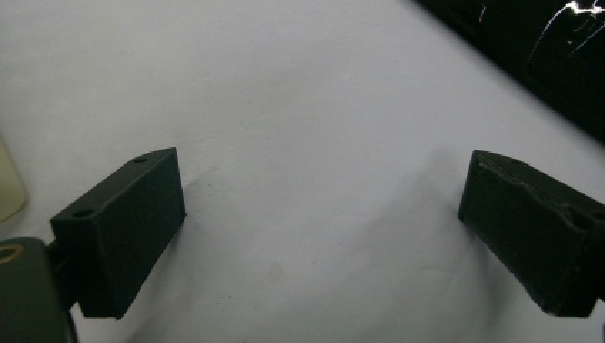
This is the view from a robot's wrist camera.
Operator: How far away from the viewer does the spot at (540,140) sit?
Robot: 114 millimeters
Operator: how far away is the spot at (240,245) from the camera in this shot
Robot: 95 millimeters
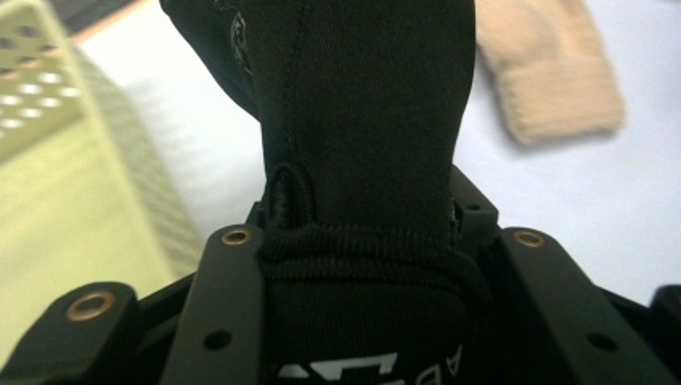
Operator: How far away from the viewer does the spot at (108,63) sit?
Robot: 291 millimeters
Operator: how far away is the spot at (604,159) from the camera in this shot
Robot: 226 millimeters
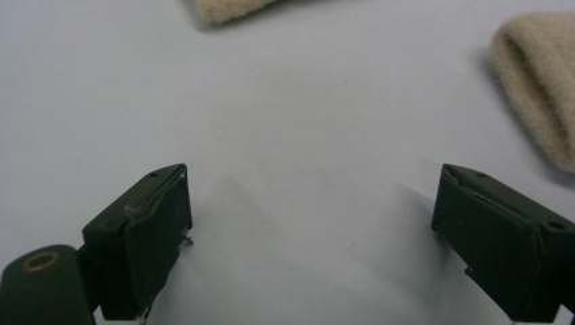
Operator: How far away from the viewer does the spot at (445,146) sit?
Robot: 119 millimeters
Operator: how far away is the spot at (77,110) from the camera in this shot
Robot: 127 millimeters
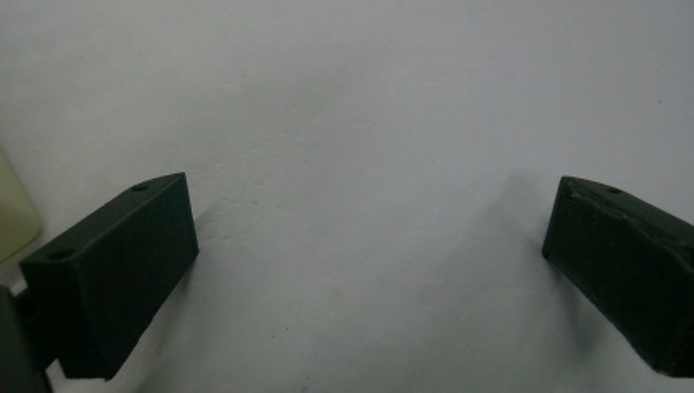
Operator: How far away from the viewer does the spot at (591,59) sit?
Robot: 129 millimeters
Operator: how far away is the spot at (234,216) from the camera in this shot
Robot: 100 millimeters
